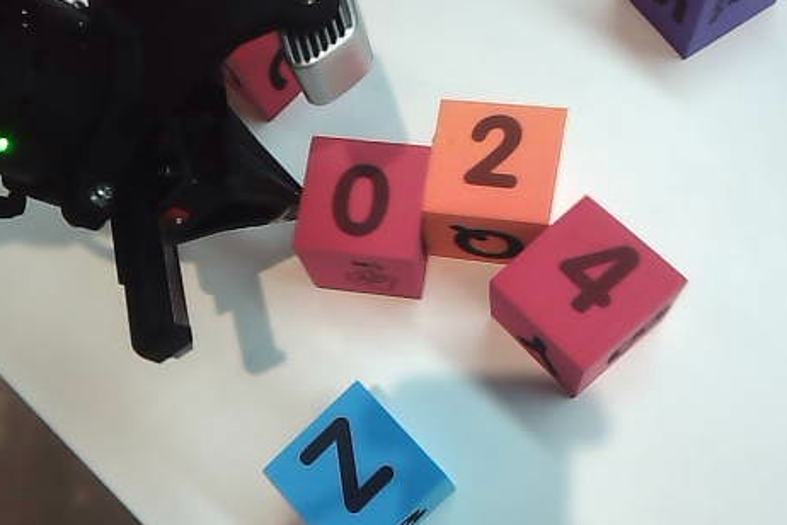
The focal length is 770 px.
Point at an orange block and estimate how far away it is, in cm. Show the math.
Location: (496, 152)
Opposite edges: (482, 259), (502, 105)
Apparent size = sqrt((502 - 482)^2 + (259 - 105)^2) = 155 px
Actual size: about 6.5 cm
Distance = focal length * actual size / apparent size = 770 * 6.5 / 155 = 32.3 cm
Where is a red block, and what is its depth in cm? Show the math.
Location: (360, 219)
Opposite edges: (356, 290), (370, 142)
Apparent size = sqrt((370 - 356)^2 + (290 - 142)^2) = 149 px
Actual size: about 6.6 cm
Distance = focal length * actual size / apparent size = 770 * 6.6 / 149 = 34.1 cm
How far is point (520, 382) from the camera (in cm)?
33.2
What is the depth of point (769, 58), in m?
0.350
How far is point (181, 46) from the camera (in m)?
0.224
